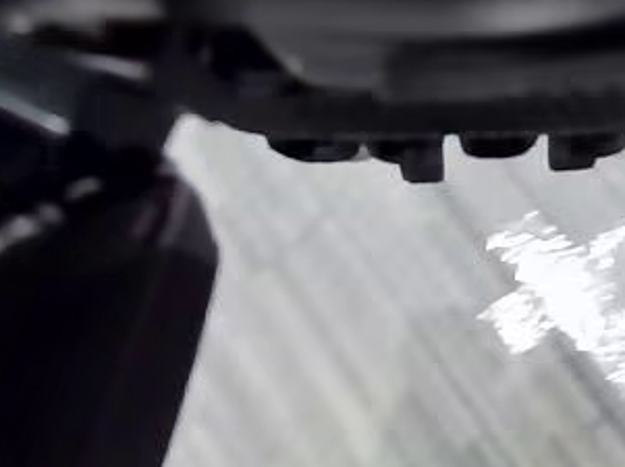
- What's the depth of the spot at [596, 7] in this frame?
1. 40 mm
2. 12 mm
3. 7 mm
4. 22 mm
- 1
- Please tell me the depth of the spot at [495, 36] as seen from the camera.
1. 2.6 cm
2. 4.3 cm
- 2
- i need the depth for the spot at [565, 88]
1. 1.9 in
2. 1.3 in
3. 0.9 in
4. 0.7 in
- 1
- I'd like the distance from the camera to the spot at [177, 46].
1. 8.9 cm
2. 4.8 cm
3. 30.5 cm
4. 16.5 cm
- 2
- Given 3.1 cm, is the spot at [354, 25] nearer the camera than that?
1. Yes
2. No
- 2
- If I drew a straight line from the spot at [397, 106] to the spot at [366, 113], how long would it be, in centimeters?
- 0.3 cm
